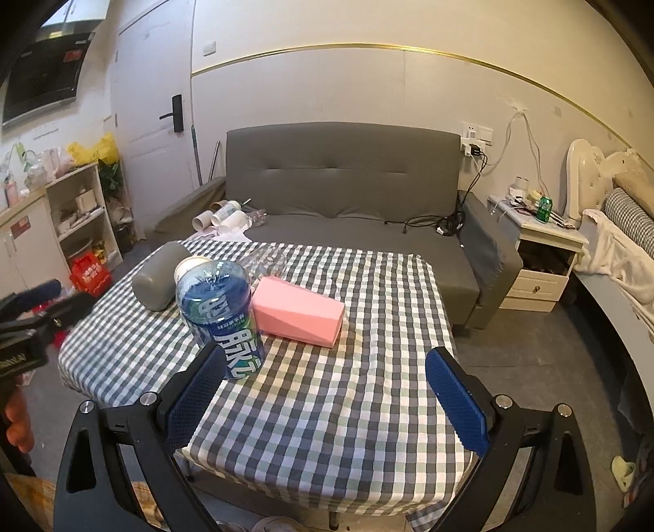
1. If I'm looking through this camera, how far away is pixel (135, 205)?
Looks like 1583 mm.
2. If I'm looking through this camera, how far away is pixel (498, 300)?
Looks like 689 mm.
3. If I'm looking through this camera, how far away is pixel (492, 109)?
Looks like 829 mm.
